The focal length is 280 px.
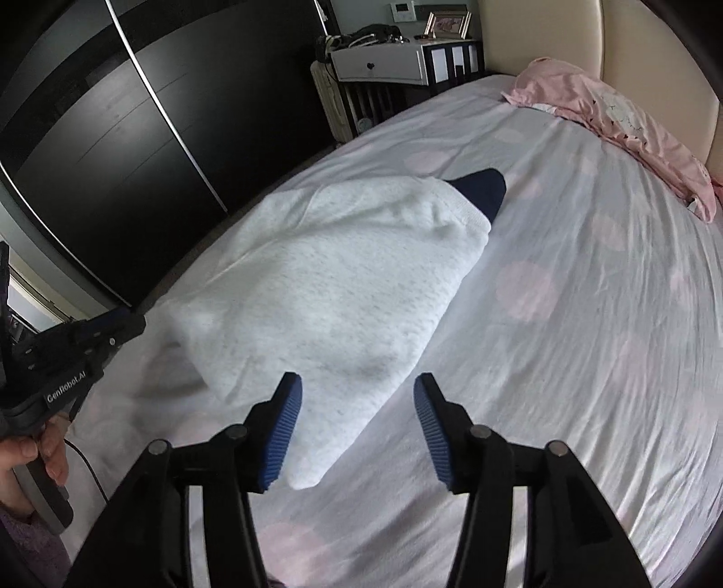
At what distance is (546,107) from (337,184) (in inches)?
23.94

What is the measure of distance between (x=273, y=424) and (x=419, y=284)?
16.5 cm

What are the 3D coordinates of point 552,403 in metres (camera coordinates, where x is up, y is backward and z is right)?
(-0.080, -0.173, 0.153)

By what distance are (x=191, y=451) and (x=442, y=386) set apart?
0.182 m

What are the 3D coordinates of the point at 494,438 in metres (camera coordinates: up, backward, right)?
(-0.040, -0.069, 0.039)

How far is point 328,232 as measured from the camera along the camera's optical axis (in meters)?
0.241

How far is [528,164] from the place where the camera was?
1.157ft

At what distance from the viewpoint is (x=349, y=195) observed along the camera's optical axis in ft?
0.918

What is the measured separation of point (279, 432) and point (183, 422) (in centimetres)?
22.4

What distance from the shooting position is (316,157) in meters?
1.453

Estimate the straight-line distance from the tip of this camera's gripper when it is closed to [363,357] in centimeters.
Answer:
6.4

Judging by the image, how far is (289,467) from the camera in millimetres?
153

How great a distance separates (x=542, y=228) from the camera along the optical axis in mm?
283

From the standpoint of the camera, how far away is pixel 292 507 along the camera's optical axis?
16.9 cm

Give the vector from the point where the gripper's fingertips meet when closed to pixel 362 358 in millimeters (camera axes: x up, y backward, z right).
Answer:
(-2, -64, 1)

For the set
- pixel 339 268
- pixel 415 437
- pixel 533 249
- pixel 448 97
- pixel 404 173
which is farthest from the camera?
pixel 448 97

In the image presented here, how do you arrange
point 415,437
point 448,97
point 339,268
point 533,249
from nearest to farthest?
point 415,437 → point 339,268 → point 533,249 → point 448,97

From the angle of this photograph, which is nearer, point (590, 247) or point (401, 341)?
point (401, 341)

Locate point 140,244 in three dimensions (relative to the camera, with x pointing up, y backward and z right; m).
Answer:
(0.286, -1.038, -1.075)

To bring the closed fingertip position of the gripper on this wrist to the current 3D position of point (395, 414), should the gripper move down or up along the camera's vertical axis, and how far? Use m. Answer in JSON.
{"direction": "down", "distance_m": 0.048}

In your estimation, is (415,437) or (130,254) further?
(130,254)

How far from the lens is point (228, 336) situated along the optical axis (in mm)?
199

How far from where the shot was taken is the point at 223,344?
19.8 cm

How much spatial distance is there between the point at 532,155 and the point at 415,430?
1.518ft

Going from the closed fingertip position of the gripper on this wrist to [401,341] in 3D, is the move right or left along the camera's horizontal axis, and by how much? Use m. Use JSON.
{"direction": "right", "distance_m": 0.029}

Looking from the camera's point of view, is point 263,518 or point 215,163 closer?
point 263,518

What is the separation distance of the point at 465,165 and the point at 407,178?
0.556ft
